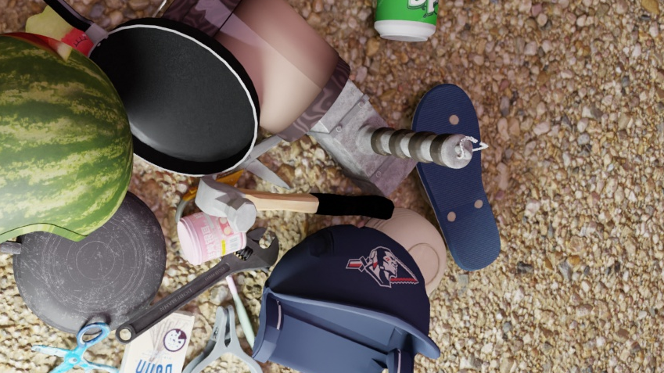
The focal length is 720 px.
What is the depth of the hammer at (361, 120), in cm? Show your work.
Opposite edges: (326, 111), (409, 174)
Physical size across the view ≈ 13.4 cm
Apparent size = √((409 − 326)² + (174 − 111)²) = 104 px
Distance = focal length × physical size ÷ apparent size = 720 × 13.4 ÷ 104 = 92.8 cm
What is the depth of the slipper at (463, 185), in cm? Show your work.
Opposite edges: (437, 85), (472, 271)
Physical size across the view ≈ 29.5 cm
Apparent size = √((472 − 437)² + (271 − 85)²) = 189 px
Distance = focal length × physical size ÷ apparent size = 720 × 29.5 ÷ 189 = 112.4 cm
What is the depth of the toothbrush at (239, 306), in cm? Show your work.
Opposite edges: (227, 276), (253, 346)
Physical size across the view ≈ 10.7 cm
Apparent size = √((253 − 227)² + (346 − 276)²) = 75 px
Distance = focal length × physical size ÷ apparent size = 720 × 10.7 ÷ 75 = 102.7 cm
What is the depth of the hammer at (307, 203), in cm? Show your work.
Opposite edges: (195, 195), (391, 217)
Physical size across the view ≈ 27.3 cm
Apparent size = √((391 − 195)² + (217 − 195)²) = 197 px
Distance = focal length × physical size ÷ apparent size = 720 × 27.3 ÷ 197 = 99.8 cm
